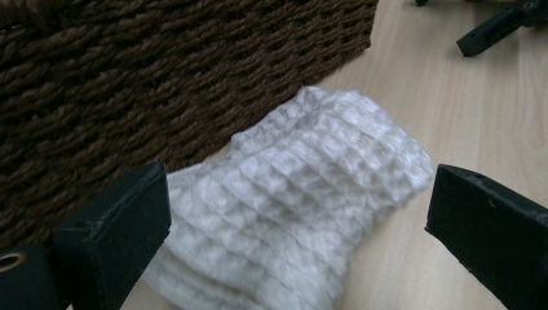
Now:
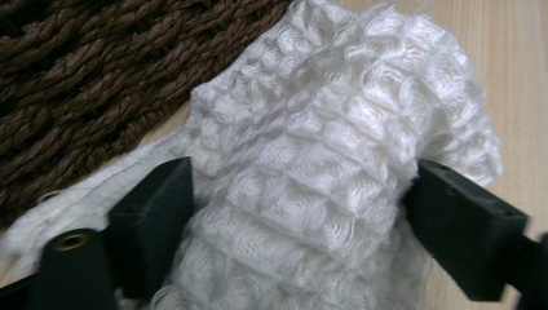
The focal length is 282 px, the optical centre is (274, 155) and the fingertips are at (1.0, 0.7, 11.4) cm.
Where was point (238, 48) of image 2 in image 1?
[266, 109]
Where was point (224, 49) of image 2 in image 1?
[258, 110]
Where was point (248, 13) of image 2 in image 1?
[274, 89]
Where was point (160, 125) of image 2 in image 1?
[215, 152]
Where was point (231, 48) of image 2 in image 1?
[263, 108]
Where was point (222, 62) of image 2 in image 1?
[256, 117]
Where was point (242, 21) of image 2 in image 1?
[269, 94]
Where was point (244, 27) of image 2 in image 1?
[271, 97]
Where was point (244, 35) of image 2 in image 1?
[271, 101]
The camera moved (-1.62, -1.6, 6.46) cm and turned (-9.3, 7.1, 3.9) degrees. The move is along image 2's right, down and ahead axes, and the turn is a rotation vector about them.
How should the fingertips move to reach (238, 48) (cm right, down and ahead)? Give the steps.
In image 1: (266, 109)
Lens distortion: small
Corrected for the turn = (266, 109) rotated by (9.3, -7.1, -3.9) degrees = (225, 61)
Shift in x = 225 - 238 = -13 px
Pixels from centre = 225 - 274 = -49 px
Depth = (focal length * move right - pixels from centre * move ahead) / shift = (282 * (-1.62) - (-49) * 6.46) / (-13) = (-456.84 - (-316.54)) / (-13) = -140.3 / (-13) = 10.8 cm
Right of the camera = (x - centre x) * depth / focal length = (238 - 274) * 10.8 / 282 = -1.4 cm
Down from the camera = (y - centre y) * depth / focal length = (48 - 155) * 10.8 / 282 = -4.1 cm
Offset = (right, down, depth) - fingertips = (-1.4, -4.1, 10.8) - (1.0, 0.7, 11.4) = (-2.4, -4.8, -0.6) cm
If I closed now, would that point be between the fingertips? no
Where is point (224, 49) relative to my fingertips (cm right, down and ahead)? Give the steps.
In image 1: (258, 110)
Lens distortion: small
Corrected for the turn = (258, 110) rotated by (9.3, -7.1, -3.9) degrees = (216, 63)
Shift in y = 63 - 49 = 14 px
Pixels from centre = 63 - 155 = -92 px
Depth = (focal length * move down - pixels from centre * move ahead) / shift = (282 * (-1.6) - (-92) * 6.46) / 14 = (-451.2 - (-594.32)) / 14 = 143.12 / 14 = 10.2 cm
Right of the camera = (x - centre x) * depth / focal length = (224 - 274) * 10.2 / 282 = -1.8 cm
Down from the camera = (y - centre y) * depth / focal length = (49 - 155) * 10.2 / 282 = -3.8 cm
Offset = (right, down, depth) - fingertips = (-1.8, -3.8, 10.2) - (1.0, 0.7, 11.4) = (-2.8, -4.5, -1.2) cm
If I closed now, would that point be between the fingertips? no
